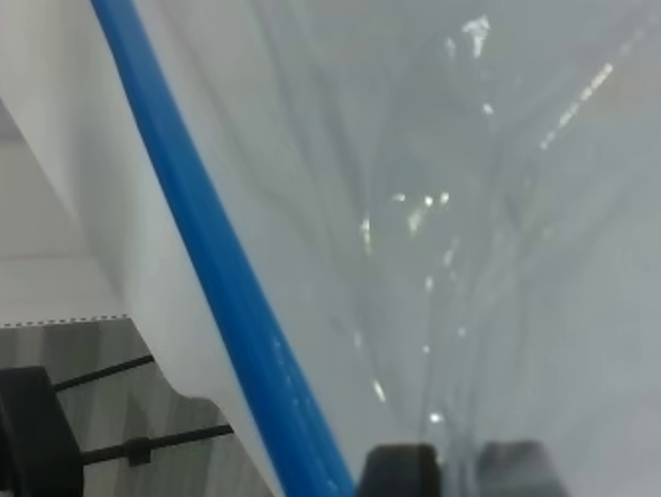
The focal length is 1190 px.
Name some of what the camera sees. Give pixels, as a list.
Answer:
- strip [181, 199]
- pinched film [576, 241]

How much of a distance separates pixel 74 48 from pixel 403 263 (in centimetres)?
40.5

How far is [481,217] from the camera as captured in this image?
0.34 metres

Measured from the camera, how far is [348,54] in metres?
0.42

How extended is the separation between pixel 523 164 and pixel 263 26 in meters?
0.18

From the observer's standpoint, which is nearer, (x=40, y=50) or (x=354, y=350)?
(x=354, y=350)

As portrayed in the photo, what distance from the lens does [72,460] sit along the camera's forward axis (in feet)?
2.04

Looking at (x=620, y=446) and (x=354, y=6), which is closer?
(x=620, y=446)

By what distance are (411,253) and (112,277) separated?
31.7 centimetres

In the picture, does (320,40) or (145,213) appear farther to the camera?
(145,213)

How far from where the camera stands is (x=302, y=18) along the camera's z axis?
447mm

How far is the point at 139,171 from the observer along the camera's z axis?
0.62 metres

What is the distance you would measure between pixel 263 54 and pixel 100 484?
329.2 cm

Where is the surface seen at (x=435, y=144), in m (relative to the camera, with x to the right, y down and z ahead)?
(0.033, -0.032, 0.368)

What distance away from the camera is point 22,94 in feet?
2.74

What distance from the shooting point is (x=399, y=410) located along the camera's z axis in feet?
1.30

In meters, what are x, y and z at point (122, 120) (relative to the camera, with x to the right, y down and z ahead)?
(-0.111, -0.068, 0.648)

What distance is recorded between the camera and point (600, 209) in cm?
30.6
